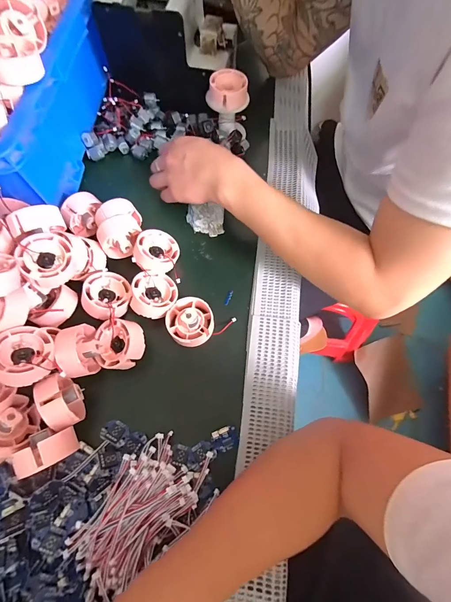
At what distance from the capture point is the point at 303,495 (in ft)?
0.855

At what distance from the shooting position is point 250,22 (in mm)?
464

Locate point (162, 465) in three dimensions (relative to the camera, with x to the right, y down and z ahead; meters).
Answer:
(-0.060, 0.156, 0.294)

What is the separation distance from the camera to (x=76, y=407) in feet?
1.074

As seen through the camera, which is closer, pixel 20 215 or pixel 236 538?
pixel 236 538

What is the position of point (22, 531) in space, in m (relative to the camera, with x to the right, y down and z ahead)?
(-0.184, 0.209, 0.281)

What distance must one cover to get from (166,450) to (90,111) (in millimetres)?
500

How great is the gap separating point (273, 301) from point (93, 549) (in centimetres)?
30.4

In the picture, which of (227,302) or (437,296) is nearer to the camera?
(227,302)

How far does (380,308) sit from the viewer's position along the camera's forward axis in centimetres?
33.9

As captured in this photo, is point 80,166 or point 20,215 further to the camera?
point 80,166

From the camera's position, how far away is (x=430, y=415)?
101.2 cm

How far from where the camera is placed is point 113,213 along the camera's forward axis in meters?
0.392

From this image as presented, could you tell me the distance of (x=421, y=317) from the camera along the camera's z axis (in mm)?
1110

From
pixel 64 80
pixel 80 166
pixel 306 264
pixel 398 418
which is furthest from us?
pixel 398 418

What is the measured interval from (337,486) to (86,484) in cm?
23.6

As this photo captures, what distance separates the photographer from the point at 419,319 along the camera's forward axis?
1.112 metres

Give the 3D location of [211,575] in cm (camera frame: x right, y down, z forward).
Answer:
(-1.0, 20.4, 23.1)

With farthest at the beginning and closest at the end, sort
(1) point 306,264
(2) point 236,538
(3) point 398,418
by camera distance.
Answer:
(3) point 398,418 → (1) point 306,264 → (2) point 236,538

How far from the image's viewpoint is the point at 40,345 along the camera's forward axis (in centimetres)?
31.1

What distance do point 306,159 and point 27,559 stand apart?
0.601 meters

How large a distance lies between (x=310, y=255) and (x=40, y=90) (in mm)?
362

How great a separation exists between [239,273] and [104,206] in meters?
0.192
